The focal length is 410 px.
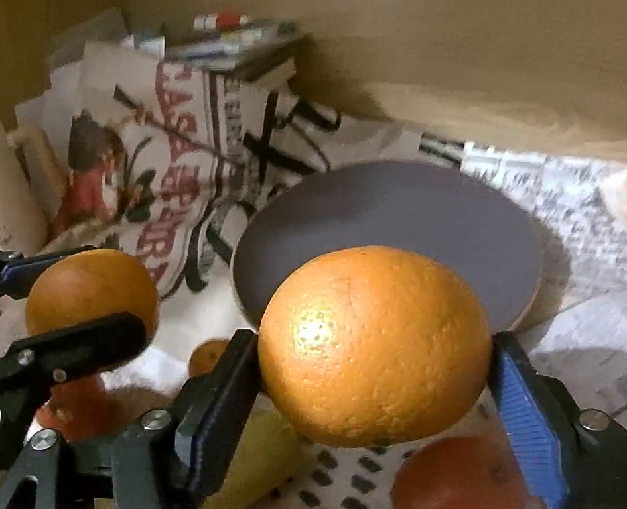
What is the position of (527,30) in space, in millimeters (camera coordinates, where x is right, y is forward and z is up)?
(161, 251, 175)

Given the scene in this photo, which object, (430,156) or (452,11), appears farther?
(430,156)

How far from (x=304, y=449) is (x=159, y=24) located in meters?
0.48

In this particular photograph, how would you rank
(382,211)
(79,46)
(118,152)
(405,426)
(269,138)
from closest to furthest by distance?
(405,426) < (382,211) < (269,138) < (118,152) < (79,46)

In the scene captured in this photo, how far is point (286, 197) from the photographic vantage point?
1.016 ft

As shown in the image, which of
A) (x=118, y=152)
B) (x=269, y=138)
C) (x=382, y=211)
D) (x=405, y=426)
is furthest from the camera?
(x=118, y=152)

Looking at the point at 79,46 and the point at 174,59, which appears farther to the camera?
the point at 79,46

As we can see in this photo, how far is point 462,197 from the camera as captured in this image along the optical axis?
28.1cm

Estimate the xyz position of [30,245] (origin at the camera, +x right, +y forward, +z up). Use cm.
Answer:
(-30.0, 35.5, 0.6)

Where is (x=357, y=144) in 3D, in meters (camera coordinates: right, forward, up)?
(0.038, 0.354, 0.098)

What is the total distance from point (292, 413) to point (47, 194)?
41.5 cm

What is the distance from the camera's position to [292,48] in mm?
353

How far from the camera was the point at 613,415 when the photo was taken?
15.3cm

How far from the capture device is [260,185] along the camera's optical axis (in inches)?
14.21

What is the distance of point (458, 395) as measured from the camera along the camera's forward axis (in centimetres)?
8.9

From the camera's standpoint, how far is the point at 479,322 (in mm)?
96

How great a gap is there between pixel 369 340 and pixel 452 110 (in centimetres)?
30.5

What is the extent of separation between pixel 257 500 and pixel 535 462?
126 millimetres

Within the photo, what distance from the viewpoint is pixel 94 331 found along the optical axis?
5.01 inches

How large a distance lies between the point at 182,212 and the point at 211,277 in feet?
0.32

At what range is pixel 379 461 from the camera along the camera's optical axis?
0.551 ft

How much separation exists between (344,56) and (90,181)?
27.7 cm

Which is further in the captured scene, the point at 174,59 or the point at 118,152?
the point at 118,152
